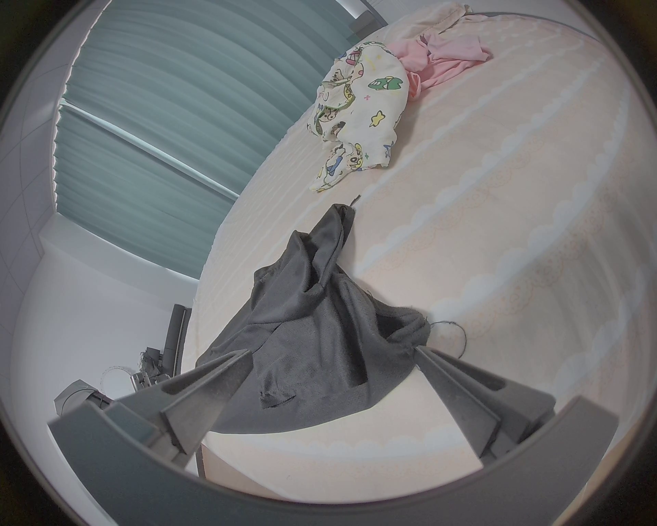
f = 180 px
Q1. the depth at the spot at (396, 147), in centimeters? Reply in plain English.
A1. The camera is separated from the spot at (396, 147) by 19.7 cm.

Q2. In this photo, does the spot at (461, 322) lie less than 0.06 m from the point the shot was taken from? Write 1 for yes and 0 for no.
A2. 0

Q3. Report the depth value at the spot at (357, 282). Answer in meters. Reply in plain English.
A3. The camera is separated from the spot at (357, 282) by 0.169 m.

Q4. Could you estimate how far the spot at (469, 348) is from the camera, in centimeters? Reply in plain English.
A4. The range from the camera to the spot at (469, 348) is 8.5 cm.

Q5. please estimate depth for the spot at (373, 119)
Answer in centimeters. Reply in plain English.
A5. The estimated depth of the spot at (373, 119) from the camera is 17.5 cm.

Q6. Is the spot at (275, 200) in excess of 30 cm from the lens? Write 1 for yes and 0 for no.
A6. 1

